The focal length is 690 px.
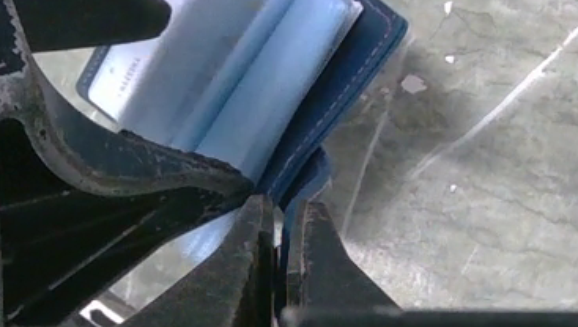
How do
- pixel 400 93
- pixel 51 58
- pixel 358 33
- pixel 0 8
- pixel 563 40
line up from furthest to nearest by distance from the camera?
pixel 51 58
pixel 400 93
pixel 563 40
pixel 358 33
pixel 0 8

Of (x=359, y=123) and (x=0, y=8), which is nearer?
(x=0, y=8)

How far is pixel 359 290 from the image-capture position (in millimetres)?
93

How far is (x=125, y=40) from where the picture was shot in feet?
0.741

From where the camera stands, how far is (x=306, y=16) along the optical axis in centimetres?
18.9

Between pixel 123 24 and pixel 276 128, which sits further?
pixel 123 24

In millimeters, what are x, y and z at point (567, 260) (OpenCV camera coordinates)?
(90, 31, 218)

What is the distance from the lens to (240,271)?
0.329 feet

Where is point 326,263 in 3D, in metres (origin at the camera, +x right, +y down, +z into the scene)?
(0.006, 0.015, 0.104)

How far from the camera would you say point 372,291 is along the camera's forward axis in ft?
0.305

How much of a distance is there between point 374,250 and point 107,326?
125 mm

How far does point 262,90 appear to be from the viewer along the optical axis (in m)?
0.195

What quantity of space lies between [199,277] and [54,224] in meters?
0.066

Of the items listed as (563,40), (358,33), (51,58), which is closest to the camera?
(358,33)

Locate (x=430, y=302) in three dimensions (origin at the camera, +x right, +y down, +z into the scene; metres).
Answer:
(0.050, 0.048, 0.238)

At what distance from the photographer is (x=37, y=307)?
16.1 centimetres

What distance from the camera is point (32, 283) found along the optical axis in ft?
0.511

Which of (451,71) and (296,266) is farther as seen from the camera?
(451,71)

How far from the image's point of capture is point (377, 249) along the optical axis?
0.246 m

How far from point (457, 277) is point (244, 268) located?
14.8 cm

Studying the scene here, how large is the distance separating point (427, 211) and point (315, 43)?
0.274 ft

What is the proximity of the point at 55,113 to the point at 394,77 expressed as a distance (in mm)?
146

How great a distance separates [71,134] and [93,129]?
0.014m
